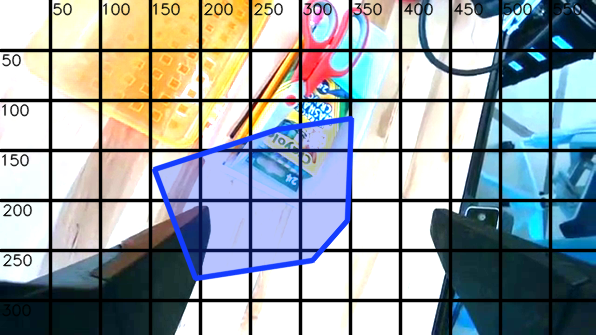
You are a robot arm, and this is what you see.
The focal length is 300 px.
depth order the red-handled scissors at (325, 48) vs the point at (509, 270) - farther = red-handled scissors at (325, 48)
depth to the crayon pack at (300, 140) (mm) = 288
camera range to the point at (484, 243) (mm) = 81
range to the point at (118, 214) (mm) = 254
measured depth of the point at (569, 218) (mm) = 1132
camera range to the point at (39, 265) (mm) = 231
